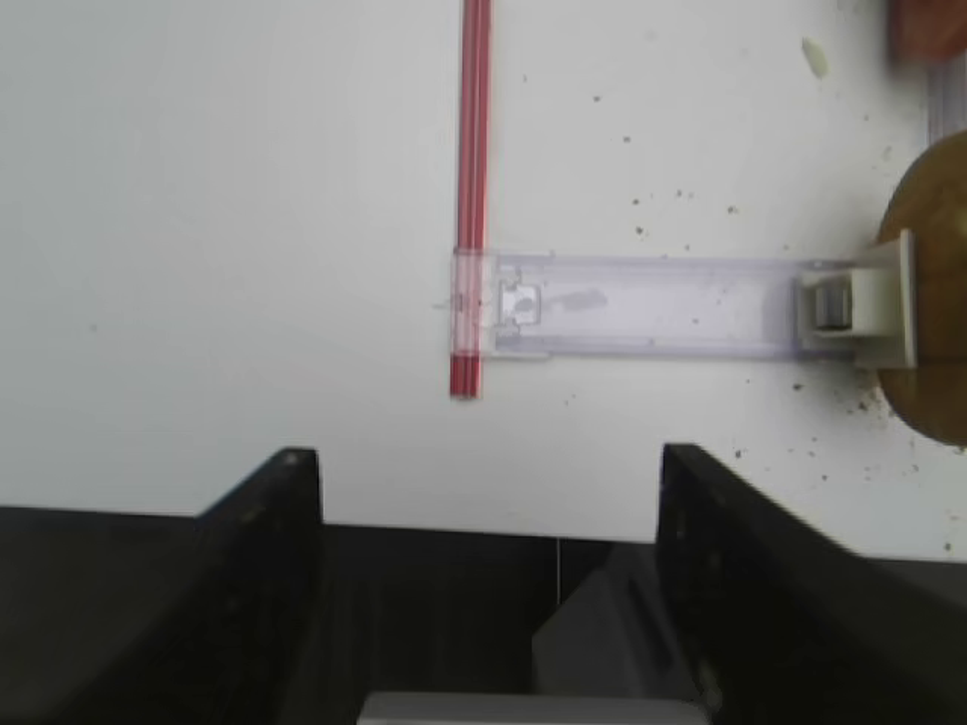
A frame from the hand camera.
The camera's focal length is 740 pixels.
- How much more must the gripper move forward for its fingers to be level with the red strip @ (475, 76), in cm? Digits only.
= 18.7
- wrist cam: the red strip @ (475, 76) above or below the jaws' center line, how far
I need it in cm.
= 5.7 up
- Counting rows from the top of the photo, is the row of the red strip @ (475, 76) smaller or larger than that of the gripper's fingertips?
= smaller
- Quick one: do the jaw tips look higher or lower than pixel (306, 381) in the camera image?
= lower
